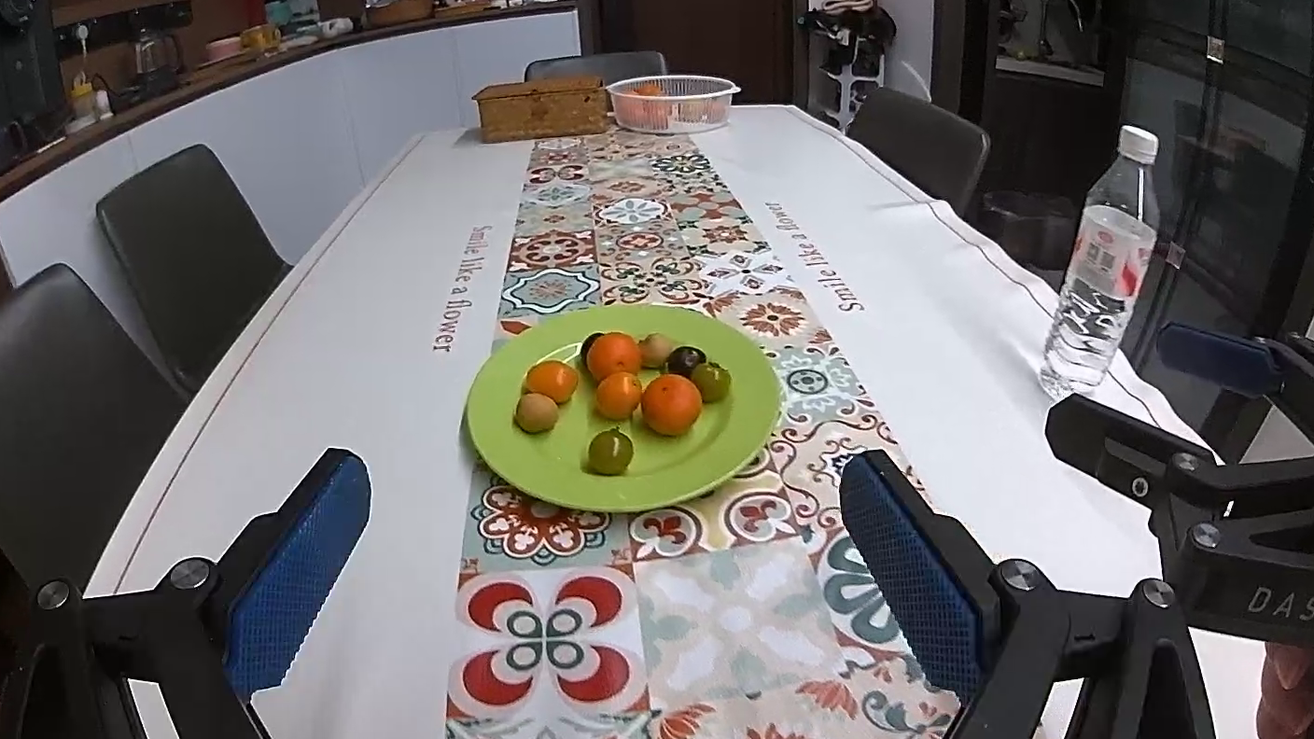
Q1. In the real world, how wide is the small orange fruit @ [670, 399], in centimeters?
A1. 4.1 centimeters.

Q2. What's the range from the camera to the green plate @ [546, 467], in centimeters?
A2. 35.2 centimeters.

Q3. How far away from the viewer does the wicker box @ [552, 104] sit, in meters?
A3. 1.078 meters.

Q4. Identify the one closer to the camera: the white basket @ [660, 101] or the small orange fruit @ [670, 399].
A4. The small orange fruit.

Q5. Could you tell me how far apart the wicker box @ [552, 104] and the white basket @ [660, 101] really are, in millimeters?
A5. 213 millimeters.

